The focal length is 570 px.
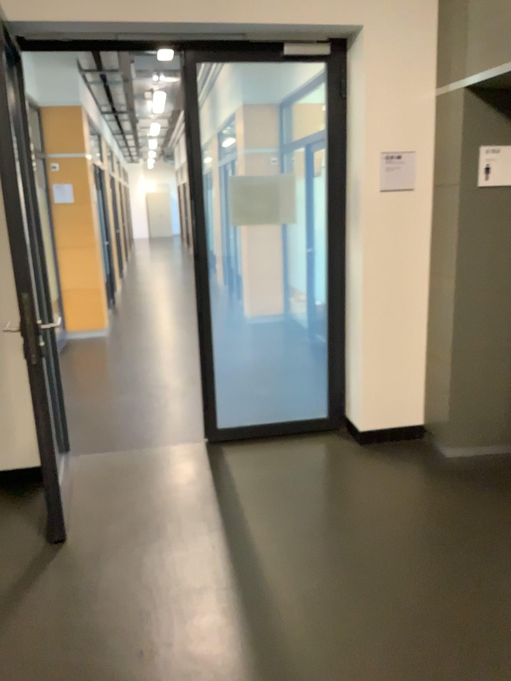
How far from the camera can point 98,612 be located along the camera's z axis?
227 centimetres

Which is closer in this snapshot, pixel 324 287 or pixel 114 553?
pixel 114 553

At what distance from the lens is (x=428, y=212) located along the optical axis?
3410 mm

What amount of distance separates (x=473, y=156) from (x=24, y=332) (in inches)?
96.6

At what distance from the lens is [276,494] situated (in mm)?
3098

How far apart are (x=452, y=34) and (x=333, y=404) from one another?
7.57ft

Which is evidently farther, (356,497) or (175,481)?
(175,481)

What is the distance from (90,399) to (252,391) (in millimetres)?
1549

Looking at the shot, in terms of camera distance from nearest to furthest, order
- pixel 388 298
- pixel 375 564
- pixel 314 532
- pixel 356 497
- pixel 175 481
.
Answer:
pixel 375 564 < pixel 314 532 < pixel 356 497 < pixel 175 481 < pixel 388 298

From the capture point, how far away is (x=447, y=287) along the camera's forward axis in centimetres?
333

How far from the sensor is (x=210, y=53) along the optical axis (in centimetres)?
327

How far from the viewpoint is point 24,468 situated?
3.35 m

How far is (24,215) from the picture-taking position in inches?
95.3

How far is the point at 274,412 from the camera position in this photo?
12.6ft

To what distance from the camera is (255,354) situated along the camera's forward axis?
3.71 m

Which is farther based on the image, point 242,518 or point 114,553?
point 242,518

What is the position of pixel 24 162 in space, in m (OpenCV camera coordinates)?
(-0.96, -0.71, 2.39)

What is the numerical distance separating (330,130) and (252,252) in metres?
0.87

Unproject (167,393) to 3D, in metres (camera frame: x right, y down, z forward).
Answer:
(-0.71, 0.50, 4.71)

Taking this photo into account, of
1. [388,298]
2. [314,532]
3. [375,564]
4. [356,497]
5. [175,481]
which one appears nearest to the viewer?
[375,564]

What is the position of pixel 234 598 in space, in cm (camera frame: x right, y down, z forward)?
(-8, 107, 231)

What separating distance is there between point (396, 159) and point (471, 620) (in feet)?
7.81

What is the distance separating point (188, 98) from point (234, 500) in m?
2.31
